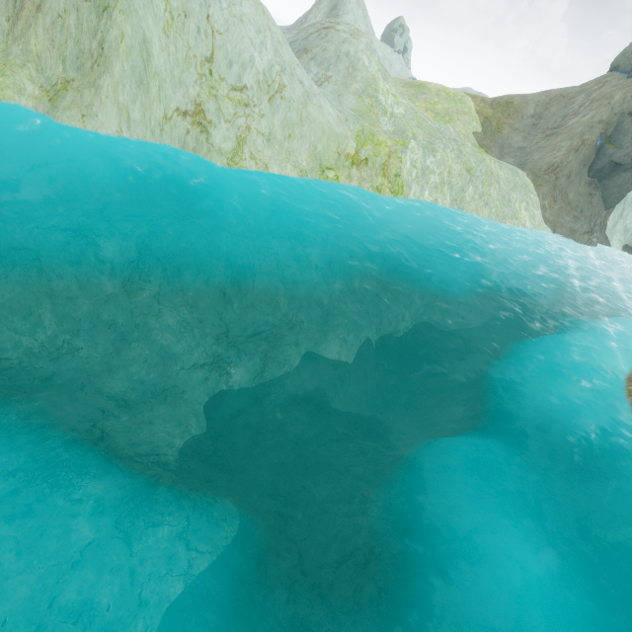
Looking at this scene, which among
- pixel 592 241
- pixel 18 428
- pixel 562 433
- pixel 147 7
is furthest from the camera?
pixel 592 241

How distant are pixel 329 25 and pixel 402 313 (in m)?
24.4

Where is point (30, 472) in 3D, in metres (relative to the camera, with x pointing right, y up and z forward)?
(-7.00, -3.83, 7.73)

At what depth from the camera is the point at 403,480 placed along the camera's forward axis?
11914 millimetres

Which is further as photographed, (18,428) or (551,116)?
(551,116)

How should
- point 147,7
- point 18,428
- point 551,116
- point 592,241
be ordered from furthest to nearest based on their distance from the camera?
point 551,116, point 592,241, point 147,7, point 18,428

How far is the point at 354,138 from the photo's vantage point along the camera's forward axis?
893 inches

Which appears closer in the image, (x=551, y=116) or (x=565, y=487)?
(x=565, y=487)

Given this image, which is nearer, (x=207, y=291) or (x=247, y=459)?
(x=247, y=459)

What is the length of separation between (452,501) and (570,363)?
12.0m

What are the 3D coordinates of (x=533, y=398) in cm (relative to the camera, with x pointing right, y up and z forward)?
(1085, -411, 1575)

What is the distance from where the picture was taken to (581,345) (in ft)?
62.4

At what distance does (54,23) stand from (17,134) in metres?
5.55

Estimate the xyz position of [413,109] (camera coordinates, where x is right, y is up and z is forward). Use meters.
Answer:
(8.53, 18.15, 27.72)

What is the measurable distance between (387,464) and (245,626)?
7.32 meters

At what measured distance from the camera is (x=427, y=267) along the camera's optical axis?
23.8 m

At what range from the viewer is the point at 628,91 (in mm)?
32031

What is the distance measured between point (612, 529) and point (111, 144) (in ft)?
84.7

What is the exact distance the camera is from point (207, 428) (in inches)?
588

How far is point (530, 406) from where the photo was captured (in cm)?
1547

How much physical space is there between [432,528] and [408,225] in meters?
20.4

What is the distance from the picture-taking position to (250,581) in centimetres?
866

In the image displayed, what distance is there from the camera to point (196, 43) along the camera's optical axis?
1664 cm
